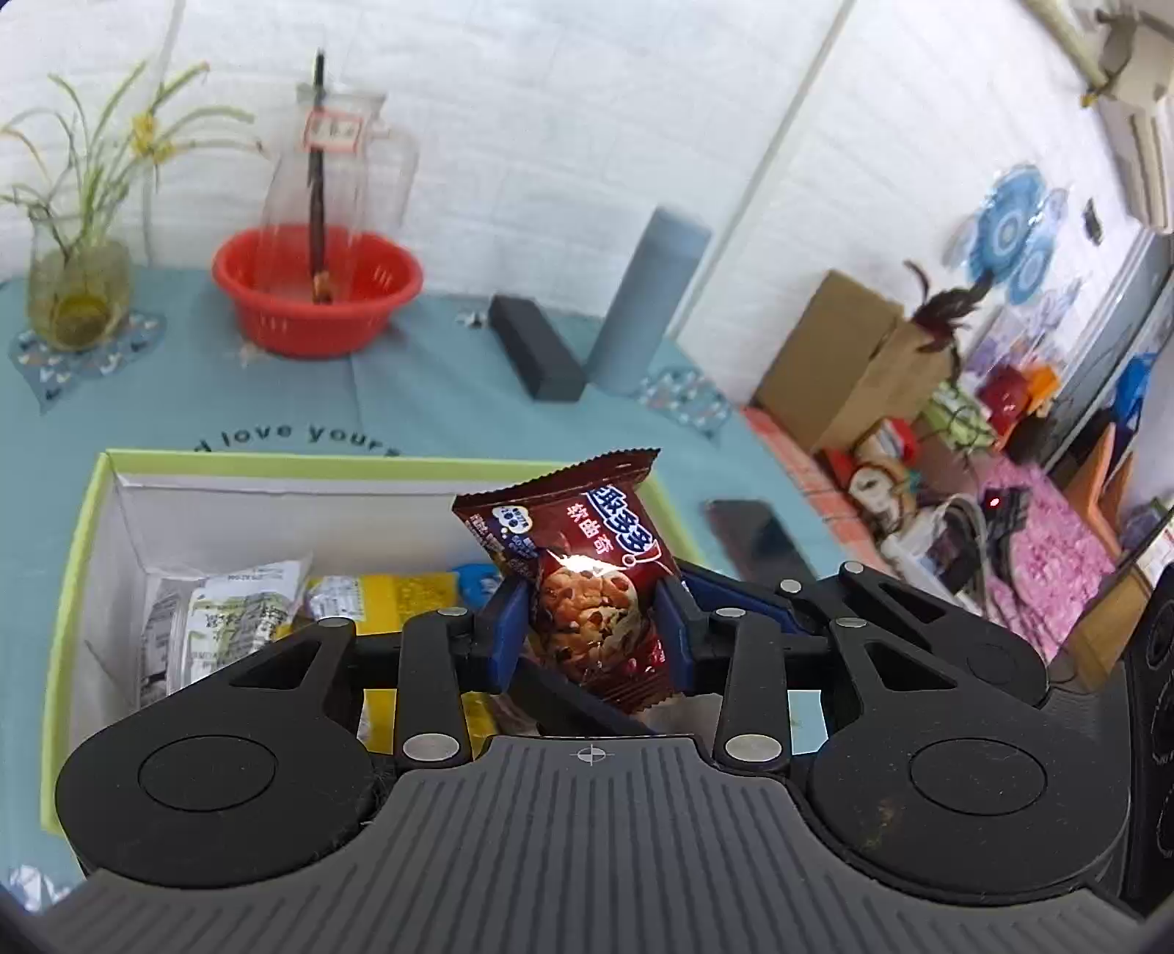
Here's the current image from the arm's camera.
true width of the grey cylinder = 2.2 inches
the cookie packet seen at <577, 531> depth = 5.8 inches
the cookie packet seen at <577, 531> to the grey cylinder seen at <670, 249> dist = 14.9 inches
